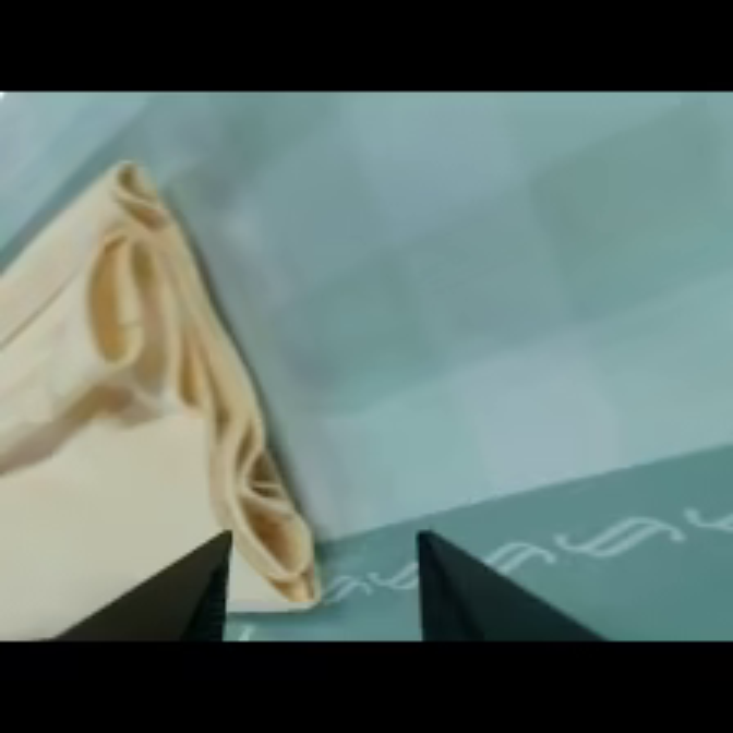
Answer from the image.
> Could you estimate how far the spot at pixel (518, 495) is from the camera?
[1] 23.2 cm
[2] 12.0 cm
1
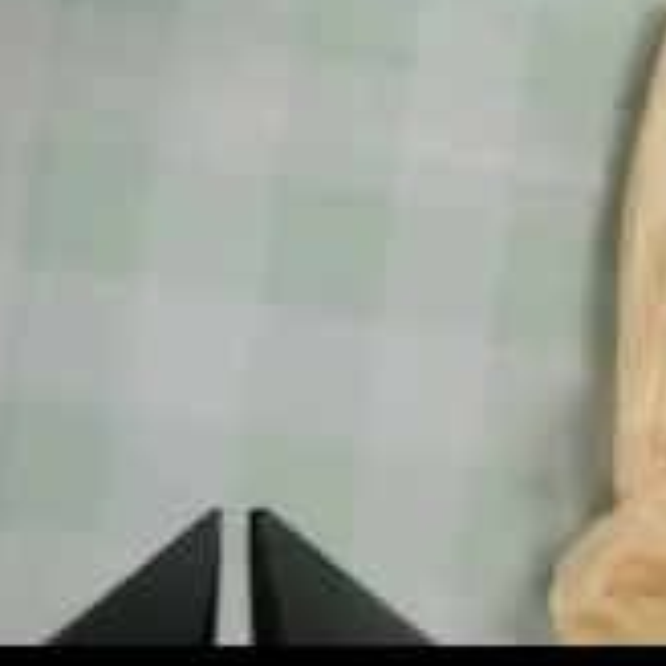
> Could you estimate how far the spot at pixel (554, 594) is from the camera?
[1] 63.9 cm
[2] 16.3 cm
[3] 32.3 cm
3
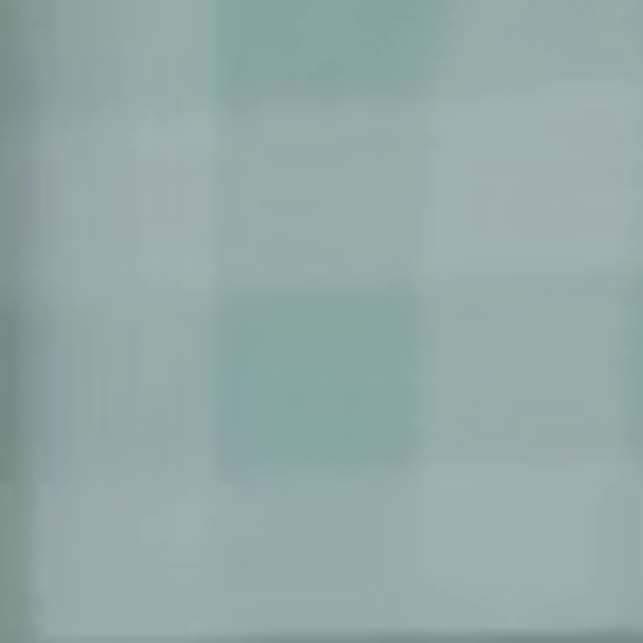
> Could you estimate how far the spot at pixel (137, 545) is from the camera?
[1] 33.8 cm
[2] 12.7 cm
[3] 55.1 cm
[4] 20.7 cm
1
